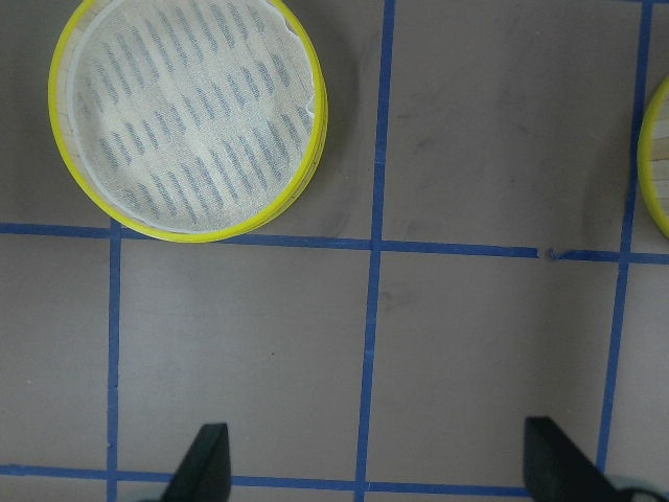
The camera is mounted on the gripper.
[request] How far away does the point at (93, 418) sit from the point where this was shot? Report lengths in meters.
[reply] 0.463 meters
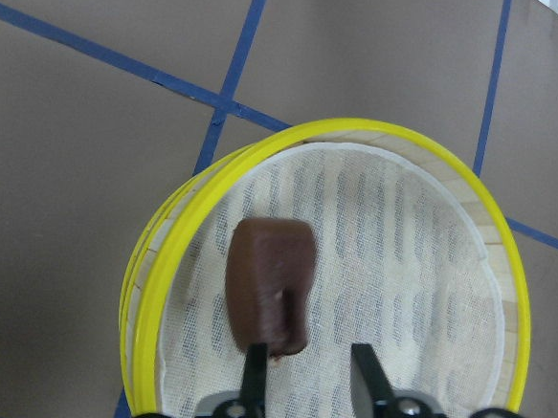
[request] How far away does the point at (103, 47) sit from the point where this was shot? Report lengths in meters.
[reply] 0.294 meters
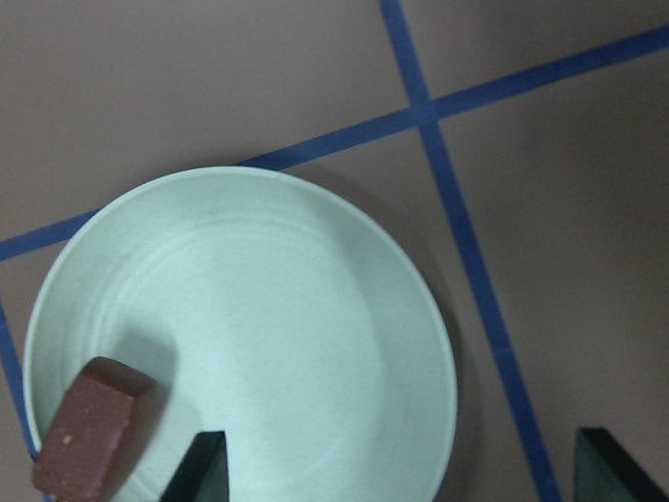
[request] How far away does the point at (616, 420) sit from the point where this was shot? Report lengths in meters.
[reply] 0.257 meters
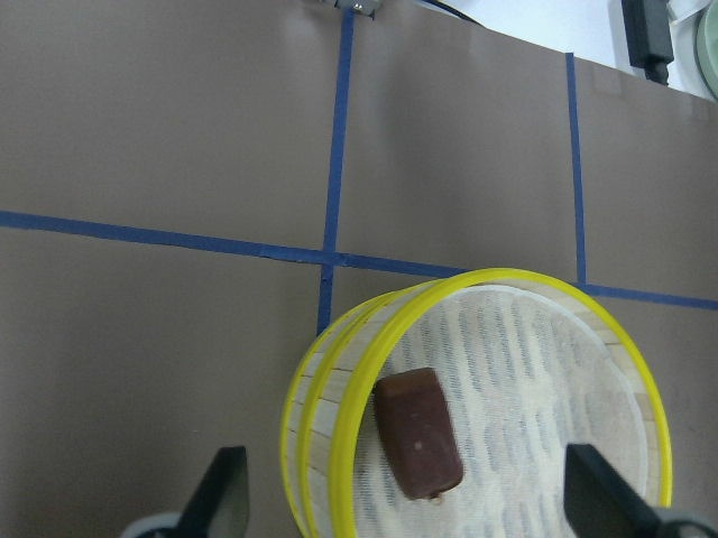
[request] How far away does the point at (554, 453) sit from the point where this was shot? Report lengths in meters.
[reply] 0.334 meters
